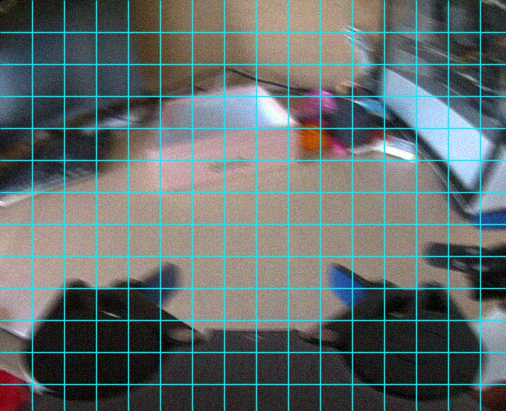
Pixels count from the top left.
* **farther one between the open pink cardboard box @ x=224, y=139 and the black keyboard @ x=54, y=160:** black keyboard
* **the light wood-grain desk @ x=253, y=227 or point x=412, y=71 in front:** light wood-grain desk @ x=253, y=227
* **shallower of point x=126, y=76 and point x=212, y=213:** point x=212, y=213
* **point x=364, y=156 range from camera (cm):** 35.7
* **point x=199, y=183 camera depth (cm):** 32.2
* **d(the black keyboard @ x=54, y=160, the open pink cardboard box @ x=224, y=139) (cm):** 39.4
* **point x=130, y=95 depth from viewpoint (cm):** 38.7
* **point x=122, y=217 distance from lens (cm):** 29.2
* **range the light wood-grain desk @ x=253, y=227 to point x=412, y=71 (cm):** 51.7
